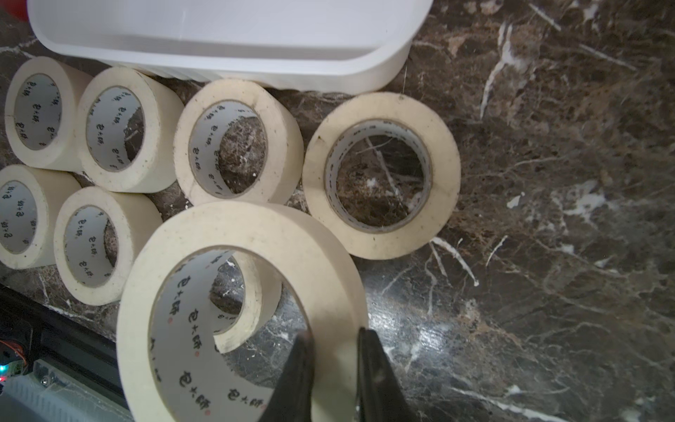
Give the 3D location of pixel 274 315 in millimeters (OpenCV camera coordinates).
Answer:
(-63, 100, 239)

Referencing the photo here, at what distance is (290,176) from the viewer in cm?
20.4

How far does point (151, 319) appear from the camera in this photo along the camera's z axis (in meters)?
0.112

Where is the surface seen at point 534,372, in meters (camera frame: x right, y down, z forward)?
(0.156, 0.120, 0.185)

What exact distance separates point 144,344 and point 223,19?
278 mm

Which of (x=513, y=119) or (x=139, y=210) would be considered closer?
(x=513, y=119)

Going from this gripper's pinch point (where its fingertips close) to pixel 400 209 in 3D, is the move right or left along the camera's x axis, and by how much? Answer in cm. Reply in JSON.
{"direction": "right", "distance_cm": 5.6}

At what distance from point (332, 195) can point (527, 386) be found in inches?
8.26

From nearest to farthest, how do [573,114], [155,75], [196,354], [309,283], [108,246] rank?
[309,283], [196,354], [573,114], [155,75], [108,246]

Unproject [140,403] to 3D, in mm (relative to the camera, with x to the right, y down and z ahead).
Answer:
(-90, 83, 108)

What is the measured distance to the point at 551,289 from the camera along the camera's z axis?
0.182 meters

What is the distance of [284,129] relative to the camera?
0.632 ft

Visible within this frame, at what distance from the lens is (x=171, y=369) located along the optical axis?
0.378ft

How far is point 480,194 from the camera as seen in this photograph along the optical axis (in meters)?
0.193

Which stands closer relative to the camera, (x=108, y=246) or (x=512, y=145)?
(x=512, y=145)

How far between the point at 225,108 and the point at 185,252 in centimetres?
15.3

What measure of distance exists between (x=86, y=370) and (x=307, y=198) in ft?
1.229

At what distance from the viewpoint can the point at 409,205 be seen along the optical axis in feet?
0.675

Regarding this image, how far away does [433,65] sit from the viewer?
200 millimetres

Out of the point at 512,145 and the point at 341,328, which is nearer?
the point at 341,328

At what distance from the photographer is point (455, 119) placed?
0.645 feet

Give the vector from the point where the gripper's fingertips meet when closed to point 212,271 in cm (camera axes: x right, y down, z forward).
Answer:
(-7.2, -1.7, 4.1)

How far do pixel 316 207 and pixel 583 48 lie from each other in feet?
0.750

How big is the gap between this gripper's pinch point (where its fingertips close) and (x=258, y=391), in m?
0.063

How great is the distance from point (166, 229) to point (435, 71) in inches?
8.68

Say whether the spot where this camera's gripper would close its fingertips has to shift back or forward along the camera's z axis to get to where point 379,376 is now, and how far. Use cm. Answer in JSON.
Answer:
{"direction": "back", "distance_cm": 2.6}

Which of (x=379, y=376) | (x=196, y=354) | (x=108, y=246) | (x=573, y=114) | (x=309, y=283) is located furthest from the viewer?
(x=108, y=246)
